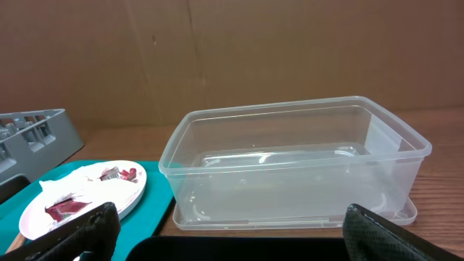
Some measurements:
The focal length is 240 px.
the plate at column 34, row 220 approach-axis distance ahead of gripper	18.9 cm
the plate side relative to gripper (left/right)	Left
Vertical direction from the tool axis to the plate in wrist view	Down
